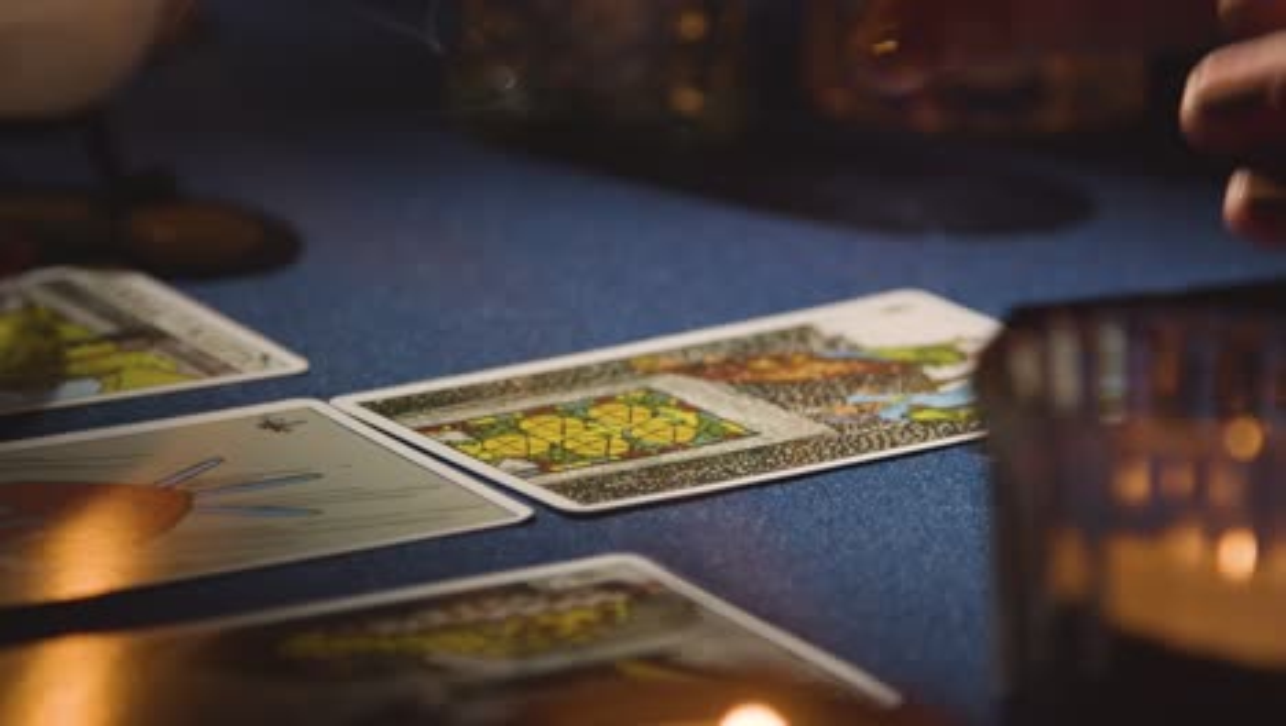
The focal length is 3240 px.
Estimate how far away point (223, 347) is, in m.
0.576
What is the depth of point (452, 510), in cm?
49.0
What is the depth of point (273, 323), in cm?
59.7
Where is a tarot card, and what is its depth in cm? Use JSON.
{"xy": [704, 402], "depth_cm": 53.9}
